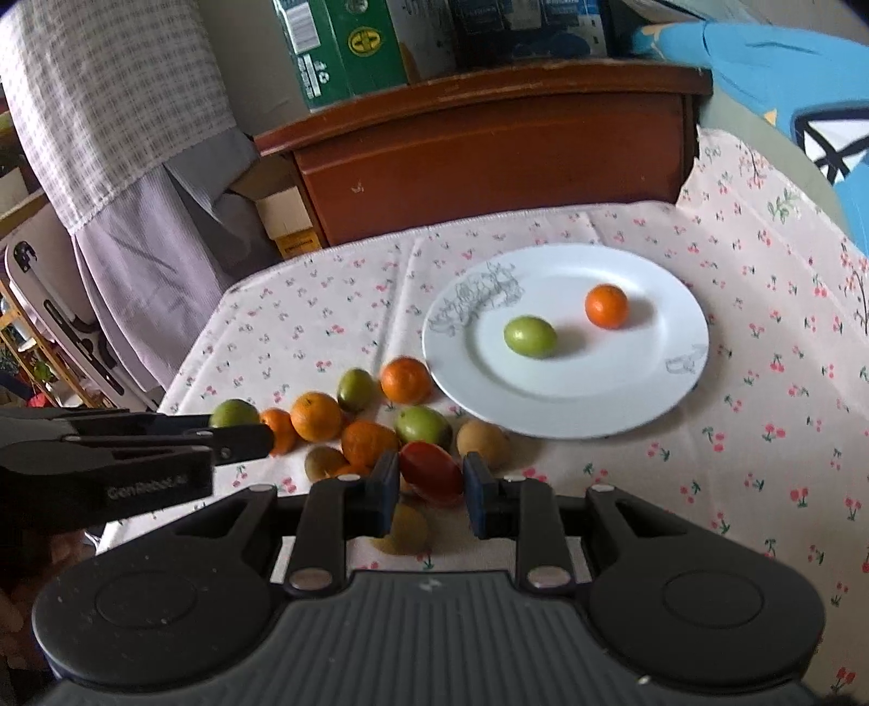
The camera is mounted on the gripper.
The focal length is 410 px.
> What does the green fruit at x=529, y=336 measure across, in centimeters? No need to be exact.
Close to 4 cm.
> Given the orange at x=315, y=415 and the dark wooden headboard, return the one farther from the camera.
the dark wooden headboard
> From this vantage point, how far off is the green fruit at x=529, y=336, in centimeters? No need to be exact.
Its depth is about 25 cm.
